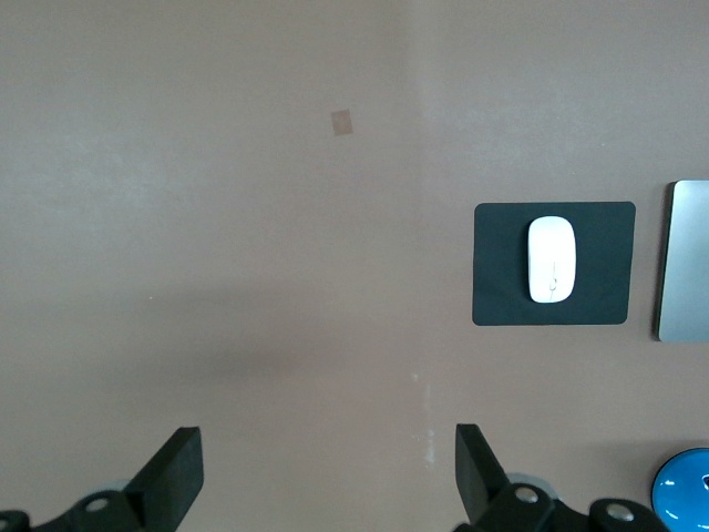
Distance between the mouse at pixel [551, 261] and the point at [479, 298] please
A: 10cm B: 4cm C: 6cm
A
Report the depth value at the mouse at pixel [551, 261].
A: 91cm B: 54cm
B
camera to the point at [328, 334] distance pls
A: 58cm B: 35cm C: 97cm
A
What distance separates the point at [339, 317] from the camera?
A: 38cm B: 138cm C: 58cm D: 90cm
C
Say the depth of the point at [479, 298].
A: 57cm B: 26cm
A
